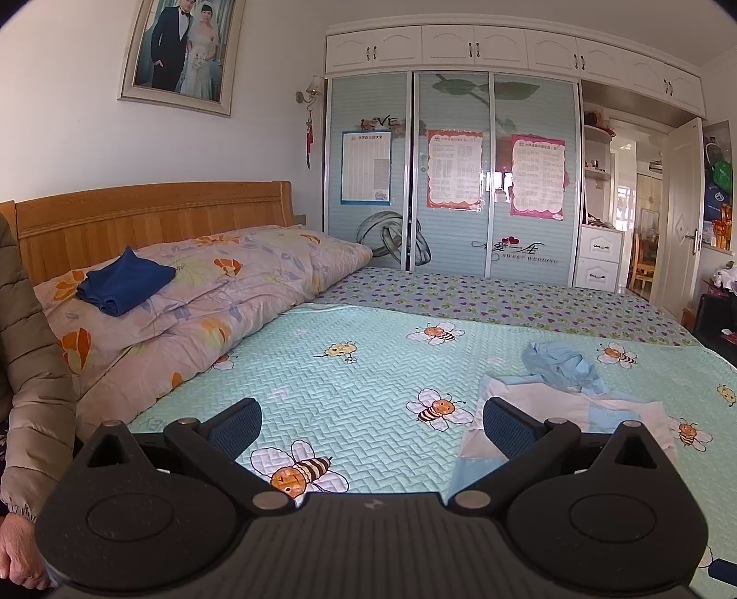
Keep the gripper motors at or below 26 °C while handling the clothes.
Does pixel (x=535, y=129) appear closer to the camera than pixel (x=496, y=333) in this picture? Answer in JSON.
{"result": false}

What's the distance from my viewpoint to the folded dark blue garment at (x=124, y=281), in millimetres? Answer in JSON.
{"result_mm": 722}

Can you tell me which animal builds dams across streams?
The beaver

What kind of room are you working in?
A home bedroom

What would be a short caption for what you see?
Gripper over a bed in a bedroom

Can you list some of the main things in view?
Bed, duvet, clothing, wardrobe, framed portrait, door

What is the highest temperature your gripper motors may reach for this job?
The gripper motors may reach at most 26 °C.

